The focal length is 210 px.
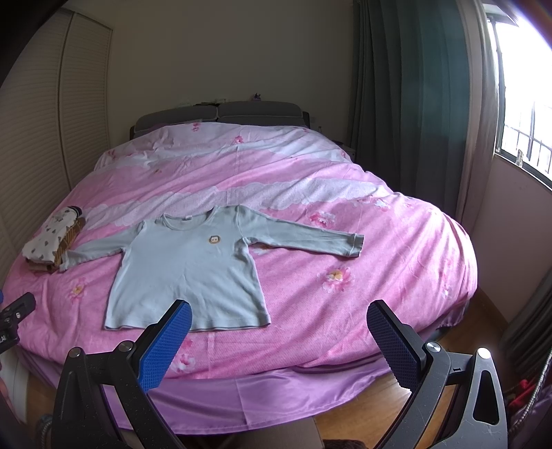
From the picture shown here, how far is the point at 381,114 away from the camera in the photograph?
167.2 cm

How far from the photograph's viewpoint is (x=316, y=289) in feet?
1.327

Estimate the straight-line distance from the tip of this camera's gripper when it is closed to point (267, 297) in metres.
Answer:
0.273

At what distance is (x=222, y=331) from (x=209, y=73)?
241.9 cm

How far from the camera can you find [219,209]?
59.9cm

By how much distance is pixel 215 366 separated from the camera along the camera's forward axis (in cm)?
28.9

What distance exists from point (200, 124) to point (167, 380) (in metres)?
1.097

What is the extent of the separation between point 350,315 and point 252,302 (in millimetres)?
183

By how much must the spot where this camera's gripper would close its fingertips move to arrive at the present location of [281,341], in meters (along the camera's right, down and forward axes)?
(0.003, 0.138, 0.200)

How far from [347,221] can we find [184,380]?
0.535 m

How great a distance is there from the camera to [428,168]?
1293 millimetres

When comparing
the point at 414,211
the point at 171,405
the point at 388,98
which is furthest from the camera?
the point at 388,98

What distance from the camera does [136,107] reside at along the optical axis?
1622 millimetres

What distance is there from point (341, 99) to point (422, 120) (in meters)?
1.255

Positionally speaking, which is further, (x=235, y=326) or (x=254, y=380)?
(x=235, y=326)

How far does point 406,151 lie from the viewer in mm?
1477

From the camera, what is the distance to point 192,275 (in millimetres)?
412

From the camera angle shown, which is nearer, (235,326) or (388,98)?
(235,326)

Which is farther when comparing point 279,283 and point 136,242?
point 136,242

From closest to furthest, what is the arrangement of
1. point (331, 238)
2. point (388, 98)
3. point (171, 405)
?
point (171, 405), point (331, 238), point (388, 98)

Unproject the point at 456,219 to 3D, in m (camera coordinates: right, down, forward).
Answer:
(1.271, -0.132, 1.126)

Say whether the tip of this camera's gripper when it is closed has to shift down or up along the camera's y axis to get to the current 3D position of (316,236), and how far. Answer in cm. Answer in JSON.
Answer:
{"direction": "up", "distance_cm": 4.0}

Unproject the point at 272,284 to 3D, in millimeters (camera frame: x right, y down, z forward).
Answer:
(-13, 92, 416)

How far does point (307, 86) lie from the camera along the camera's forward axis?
1.990m

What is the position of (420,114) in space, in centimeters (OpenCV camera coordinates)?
(113.8, -99.1, 121.7)

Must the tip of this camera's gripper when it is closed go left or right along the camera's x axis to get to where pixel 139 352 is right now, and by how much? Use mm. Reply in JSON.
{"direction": "left", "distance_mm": 54}

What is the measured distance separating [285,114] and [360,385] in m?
2.249
